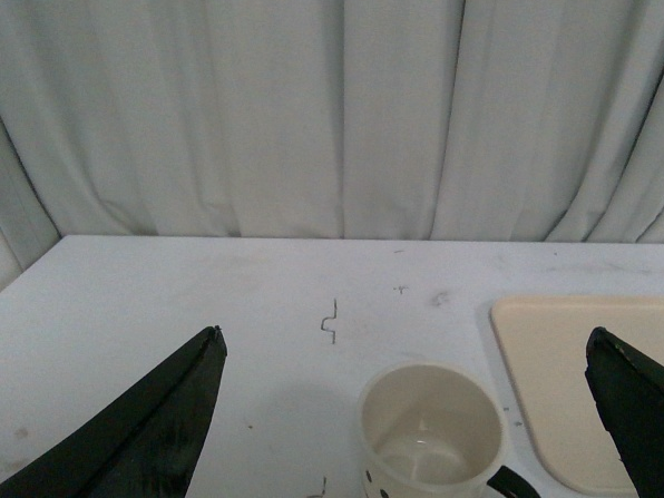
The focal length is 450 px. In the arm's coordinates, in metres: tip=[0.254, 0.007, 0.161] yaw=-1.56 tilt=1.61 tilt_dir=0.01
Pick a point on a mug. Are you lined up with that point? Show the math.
Mug: at (431, 426)
Spot straight below the gripper: below the picture
Gap right in the picture ≈ 0.055 m
Gap up in the picture ≈ 0.154 m
Picture right, in the arm's axes = (cos(yaw), sin(yaw)) = (cos(-1.56), sin(-1.56)) = (0.011, -1.000)
Picture up, in the arm's axes = (-sin(yaw), cos(yaw)) = (1.000, 0.011)
Move = gap right · picture right + gap up · picture up = 0.055 · (0.011, -1.000) + 0.154 · (1.000, 0.011) = (0.155, -0.053) m
Target = tip + move = (0.254, 0.007) + (0.155, -0.053) = (0.409, -0.046) m
Length of the move = √(0.155² + (-0.053)²) = 0.164 m
Lined up (within 0.02 m)? 0.164 ≥ 0.02, so no
